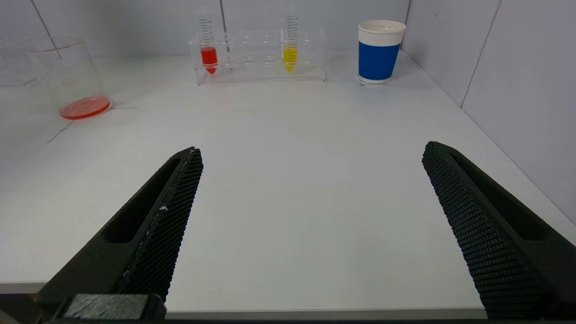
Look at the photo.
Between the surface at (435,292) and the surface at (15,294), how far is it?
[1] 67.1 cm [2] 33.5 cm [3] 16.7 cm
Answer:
2
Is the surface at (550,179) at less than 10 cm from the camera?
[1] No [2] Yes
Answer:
1
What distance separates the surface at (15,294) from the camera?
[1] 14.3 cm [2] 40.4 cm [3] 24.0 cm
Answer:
3
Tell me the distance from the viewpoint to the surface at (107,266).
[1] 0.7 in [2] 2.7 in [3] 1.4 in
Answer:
2
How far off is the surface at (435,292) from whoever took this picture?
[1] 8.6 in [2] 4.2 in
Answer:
1
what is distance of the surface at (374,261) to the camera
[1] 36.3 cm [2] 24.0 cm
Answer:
2
